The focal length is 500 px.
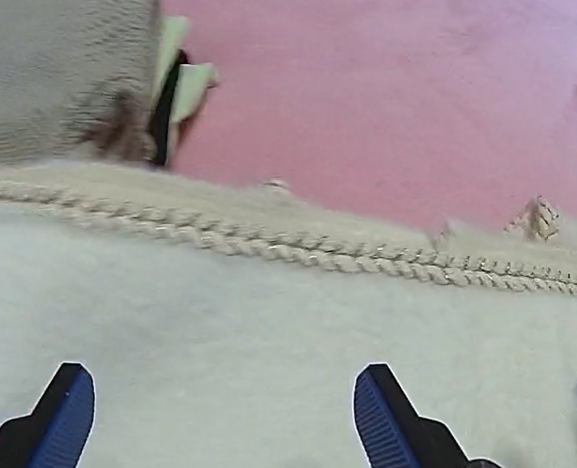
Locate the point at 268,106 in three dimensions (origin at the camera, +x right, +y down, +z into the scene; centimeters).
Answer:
(-1.4, -9.7, 36.8)

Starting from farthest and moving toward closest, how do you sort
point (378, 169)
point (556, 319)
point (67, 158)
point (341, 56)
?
point (341, 56), point (378, 169), point (556, 319), point (67, 158)

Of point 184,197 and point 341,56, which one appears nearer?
point 184,197

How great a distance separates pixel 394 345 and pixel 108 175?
0.149 m

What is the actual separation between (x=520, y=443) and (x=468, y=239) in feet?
0.374

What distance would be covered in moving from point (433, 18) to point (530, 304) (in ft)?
1.230

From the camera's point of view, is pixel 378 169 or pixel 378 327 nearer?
pixel 378 327

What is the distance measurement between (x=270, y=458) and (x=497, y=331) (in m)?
0.134

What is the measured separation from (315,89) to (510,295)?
22.4 cm

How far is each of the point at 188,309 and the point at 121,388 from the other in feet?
0.143

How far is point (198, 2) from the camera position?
0.477 m

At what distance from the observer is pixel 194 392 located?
19.3 centimetres

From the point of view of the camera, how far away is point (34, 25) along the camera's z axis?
272mm

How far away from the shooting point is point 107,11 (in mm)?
282

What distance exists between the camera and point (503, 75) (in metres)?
0.443

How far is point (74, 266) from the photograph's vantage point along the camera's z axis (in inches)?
7.56

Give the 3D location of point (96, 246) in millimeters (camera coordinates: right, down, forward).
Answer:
(-80, 5, 198)

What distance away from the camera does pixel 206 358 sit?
0.658ft

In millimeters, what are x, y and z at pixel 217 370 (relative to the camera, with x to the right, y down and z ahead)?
(-29, 57, 199)

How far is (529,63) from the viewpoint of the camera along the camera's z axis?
468 mm

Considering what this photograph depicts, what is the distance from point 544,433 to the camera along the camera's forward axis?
21.2 centimetres

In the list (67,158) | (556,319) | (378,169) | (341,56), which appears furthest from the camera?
(341,56)
